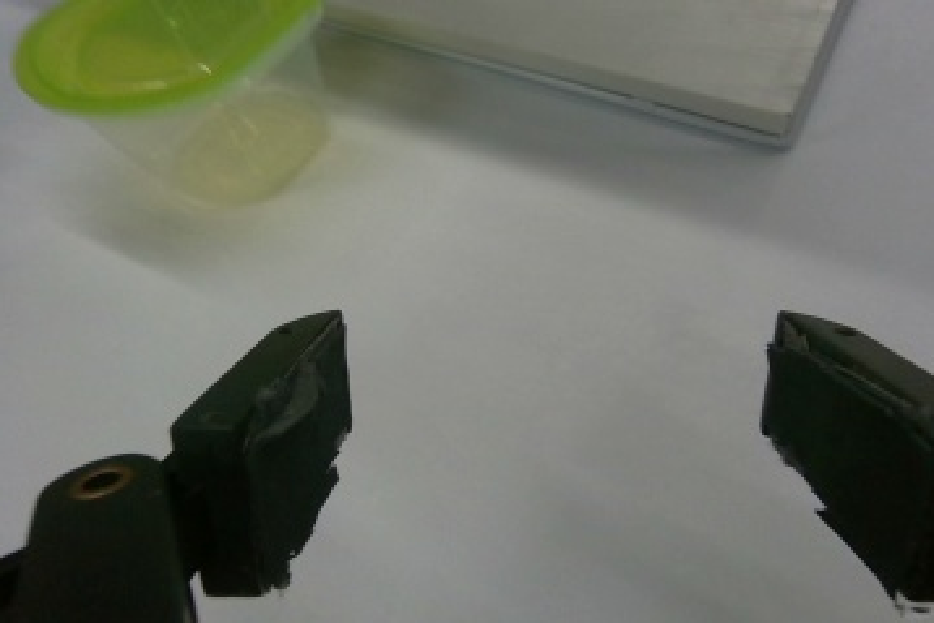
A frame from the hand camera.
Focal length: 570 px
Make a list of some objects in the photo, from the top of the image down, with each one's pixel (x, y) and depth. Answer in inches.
1. white rectangular board: [750, 69]; 8.5 in
2. clear plastic container: [220, 100]; 6.9 in

